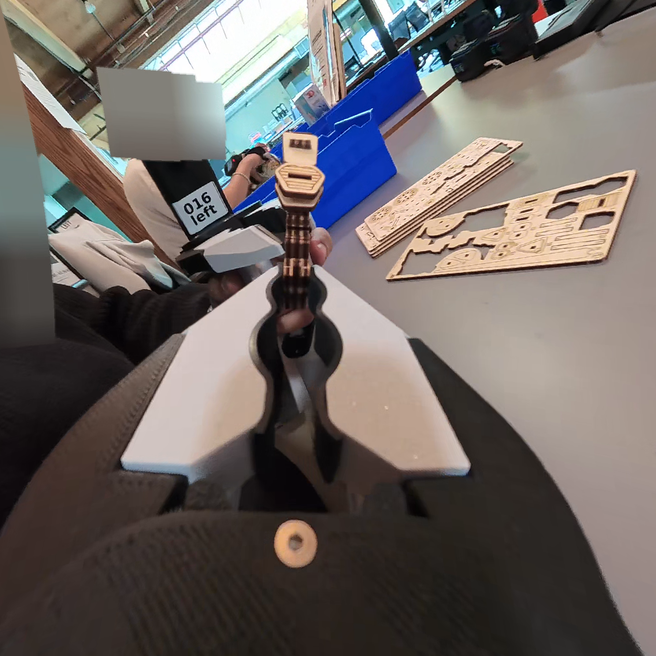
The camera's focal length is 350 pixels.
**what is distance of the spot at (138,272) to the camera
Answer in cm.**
Around 115.8 centimeters

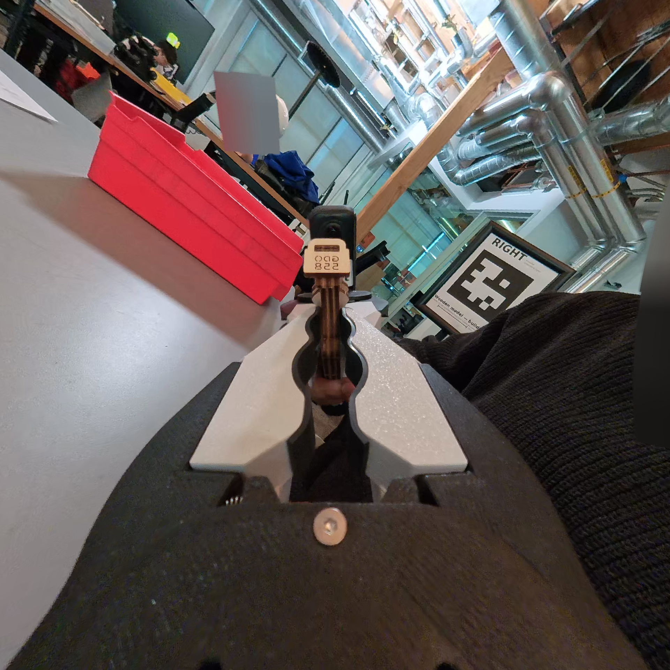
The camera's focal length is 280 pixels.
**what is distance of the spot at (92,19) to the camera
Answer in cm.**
Around 234.6 centimeters

